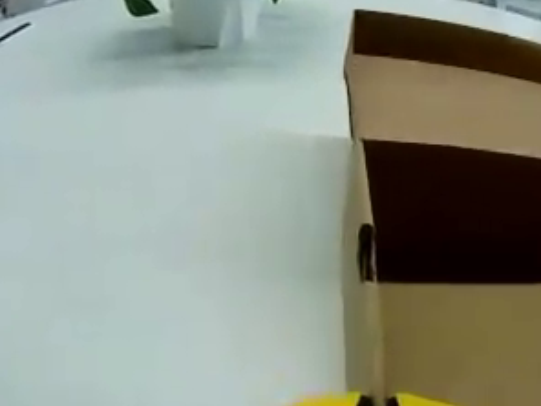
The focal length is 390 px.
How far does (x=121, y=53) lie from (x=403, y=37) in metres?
0.47

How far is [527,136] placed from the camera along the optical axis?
21.1 cm

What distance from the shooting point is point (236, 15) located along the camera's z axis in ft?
1.69

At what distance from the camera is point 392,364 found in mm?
183

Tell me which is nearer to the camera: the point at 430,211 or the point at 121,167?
the point at 430,211

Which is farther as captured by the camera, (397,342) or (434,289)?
(434,289)

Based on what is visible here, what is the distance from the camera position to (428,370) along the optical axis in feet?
0.58

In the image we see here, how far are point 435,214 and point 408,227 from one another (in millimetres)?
18

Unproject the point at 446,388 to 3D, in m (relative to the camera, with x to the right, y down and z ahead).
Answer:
(0.086, 0.097, 0.167)

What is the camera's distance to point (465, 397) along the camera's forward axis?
0.16 metres

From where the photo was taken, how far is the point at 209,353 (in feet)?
0.70

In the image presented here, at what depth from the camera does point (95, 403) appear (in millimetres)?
191

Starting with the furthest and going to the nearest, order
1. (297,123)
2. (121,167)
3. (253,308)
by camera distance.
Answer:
(297,123) > (121,167) > (253,308)

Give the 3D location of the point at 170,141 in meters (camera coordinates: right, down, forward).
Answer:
(-0.100, -0.059, 0.370)

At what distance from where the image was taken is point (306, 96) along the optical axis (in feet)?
1.40

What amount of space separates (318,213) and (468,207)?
0.12 m

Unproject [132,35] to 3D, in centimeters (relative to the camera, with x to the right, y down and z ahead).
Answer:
(-26.9, -29.6, 62.9)

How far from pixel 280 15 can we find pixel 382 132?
543 mm

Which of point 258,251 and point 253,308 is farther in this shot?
point 258,251

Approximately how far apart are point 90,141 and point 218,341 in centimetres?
27.4

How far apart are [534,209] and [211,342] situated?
209 millimetres

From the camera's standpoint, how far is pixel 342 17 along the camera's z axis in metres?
0.66

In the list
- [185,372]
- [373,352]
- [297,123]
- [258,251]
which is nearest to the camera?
[373,352]
